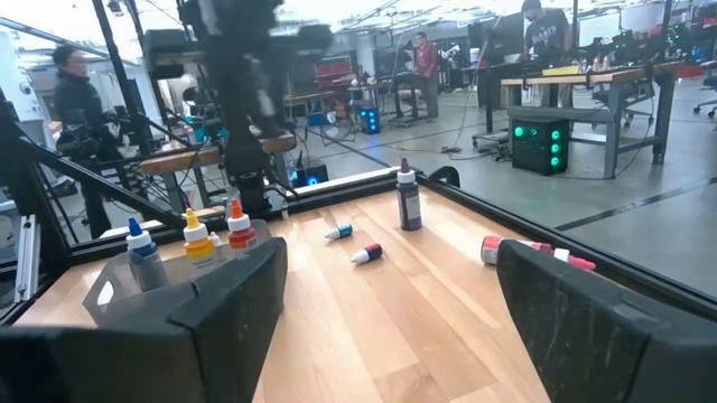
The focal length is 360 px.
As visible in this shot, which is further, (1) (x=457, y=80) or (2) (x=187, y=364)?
(1) (x=457, y=80)

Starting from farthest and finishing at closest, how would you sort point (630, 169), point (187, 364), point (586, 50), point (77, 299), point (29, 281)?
point (630, 169)
point (586, 50)
point (29, 281)
point (77, 299)
point (187, 364)

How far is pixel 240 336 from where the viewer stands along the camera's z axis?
0.08 meters

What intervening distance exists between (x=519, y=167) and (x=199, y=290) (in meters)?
3.66

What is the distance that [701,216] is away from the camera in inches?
82.06

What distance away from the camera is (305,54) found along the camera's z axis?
389mm

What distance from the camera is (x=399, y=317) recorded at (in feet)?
1.29

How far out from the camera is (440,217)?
2.059 ft

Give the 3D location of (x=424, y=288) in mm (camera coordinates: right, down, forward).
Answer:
(80, 106, 437)

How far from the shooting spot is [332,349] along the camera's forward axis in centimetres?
36.1

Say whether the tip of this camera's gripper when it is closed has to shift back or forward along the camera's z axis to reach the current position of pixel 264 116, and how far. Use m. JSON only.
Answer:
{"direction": "forward", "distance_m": 0.257}

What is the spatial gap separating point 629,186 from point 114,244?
314.0 cm

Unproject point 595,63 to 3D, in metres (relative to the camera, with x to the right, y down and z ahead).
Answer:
(1.618, -0.936, 2.437)

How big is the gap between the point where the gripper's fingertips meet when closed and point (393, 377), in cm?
24.9

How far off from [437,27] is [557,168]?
235.1cm

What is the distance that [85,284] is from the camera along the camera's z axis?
0.58 m

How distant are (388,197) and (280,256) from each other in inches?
26.61

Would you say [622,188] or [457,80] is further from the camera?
[457,80]

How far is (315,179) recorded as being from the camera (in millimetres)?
2707

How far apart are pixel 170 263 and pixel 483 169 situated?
333.8 cm

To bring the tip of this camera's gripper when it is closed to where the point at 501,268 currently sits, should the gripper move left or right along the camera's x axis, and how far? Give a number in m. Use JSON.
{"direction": "right", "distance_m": 0.032}

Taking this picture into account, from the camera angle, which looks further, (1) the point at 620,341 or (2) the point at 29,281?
(2) the point at 29,281

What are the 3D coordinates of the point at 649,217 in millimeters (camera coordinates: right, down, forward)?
(1763, 103, 2165)

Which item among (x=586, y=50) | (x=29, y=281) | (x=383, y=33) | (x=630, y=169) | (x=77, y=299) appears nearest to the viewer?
(x=77, y=299)

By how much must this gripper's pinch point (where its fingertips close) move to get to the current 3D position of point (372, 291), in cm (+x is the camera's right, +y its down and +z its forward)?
(0.8, 9.4, 33.9)

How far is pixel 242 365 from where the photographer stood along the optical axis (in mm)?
78

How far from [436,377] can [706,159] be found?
12.370 ft
